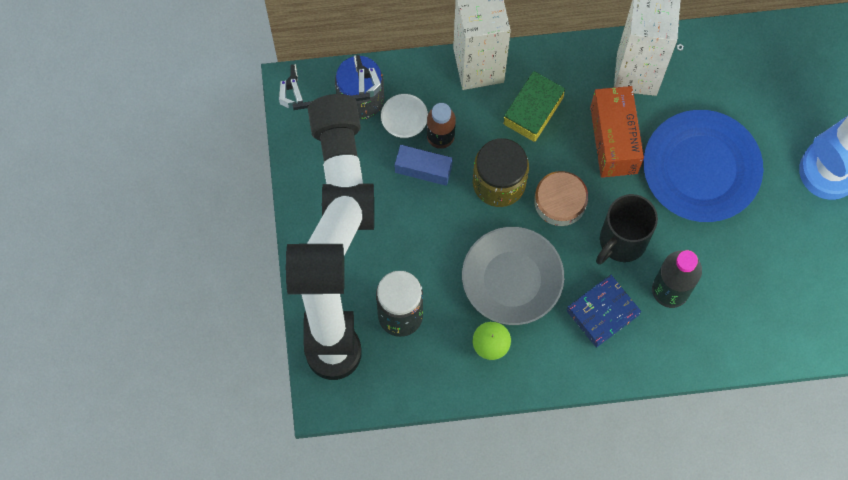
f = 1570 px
range to the bowl near x=404, y=115 = 2.59 metres
the plate near x=513, y=275 z distance from camera = 2.51 metres
the plate near x=513, y=275 / the jar near x=500, y=172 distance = 0.17 metres
distance camera to the jar near x=500, y=172 = 2.46 metres
